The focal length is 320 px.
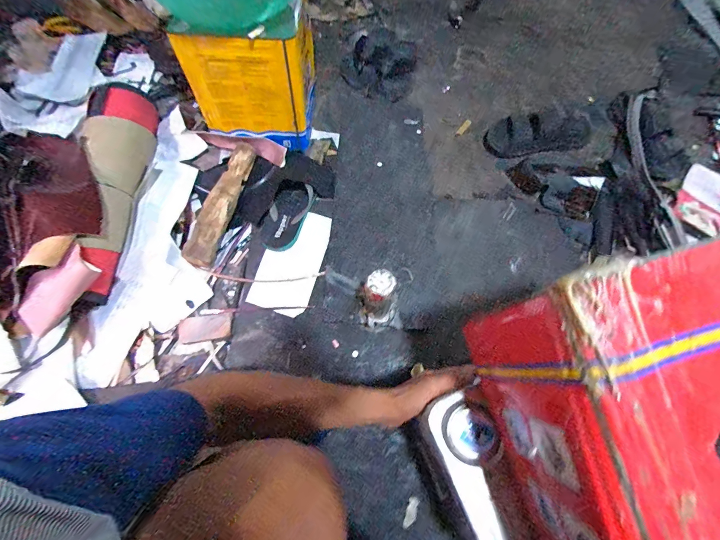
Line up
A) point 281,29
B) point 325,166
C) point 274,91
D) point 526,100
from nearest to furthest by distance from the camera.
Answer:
point 281,29 → point 274,91 → point 325,166 → point 526,100

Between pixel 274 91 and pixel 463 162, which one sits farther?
pixel 463 162

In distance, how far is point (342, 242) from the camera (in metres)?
0.715

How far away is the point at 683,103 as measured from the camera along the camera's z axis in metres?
0.962

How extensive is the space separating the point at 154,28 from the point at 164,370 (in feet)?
3.018

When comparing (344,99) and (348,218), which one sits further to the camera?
(344,99)

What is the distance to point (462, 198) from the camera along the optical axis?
79.2 cm

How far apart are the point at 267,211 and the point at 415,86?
564mm

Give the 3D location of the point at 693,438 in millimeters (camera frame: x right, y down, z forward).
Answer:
(195, 98, 189)

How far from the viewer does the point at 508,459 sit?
0.357m

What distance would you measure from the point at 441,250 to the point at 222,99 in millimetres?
575

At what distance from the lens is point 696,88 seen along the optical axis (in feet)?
3.275

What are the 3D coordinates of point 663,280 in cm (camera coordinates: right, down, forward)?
(18.3, 0.6, 19.6)

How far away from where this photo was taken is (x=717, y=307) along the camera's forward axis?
196 mm

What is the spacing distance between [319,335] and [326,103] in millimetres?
632

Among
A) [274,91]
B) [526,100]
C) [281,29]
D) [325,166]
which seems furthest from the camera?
[526,100]

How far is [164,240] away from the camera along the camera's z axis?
0.674 meters

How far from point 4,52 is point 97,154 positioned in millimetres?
654

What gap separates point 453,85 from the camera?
36.56 inches

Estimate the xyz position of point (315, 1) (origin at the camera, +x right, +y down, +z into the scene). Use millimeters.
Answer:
(-140, -845, 1024)

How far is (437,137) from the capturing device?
0.868 m

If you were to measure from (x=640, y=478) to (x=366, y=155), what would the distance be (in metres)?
0.773

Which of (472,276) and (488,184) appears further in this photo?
(488,184)
